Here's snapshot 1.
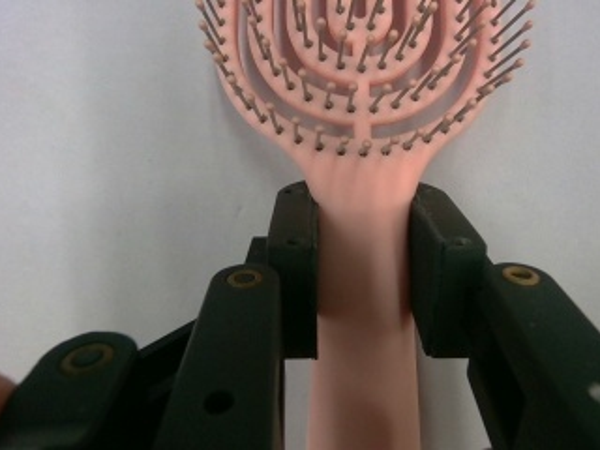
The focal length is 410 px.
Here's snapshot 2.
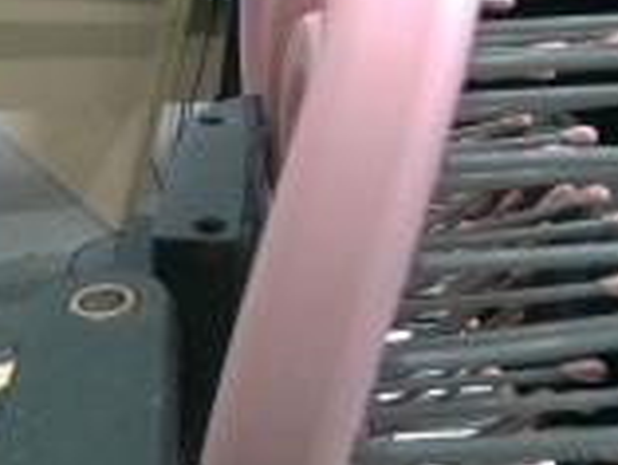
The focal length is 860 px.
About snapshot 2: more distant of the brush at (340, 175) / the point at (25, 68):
point at (25, 68)
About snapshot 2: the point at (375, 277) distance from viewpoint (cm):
5.7
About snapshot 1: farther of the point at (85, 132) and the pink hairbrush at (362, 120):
point at (85, 132)
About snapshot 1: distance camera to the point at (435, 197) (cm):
8.8
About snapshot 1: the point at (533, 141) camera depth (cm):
10.8
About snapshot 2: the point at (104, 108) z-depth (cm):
183.8
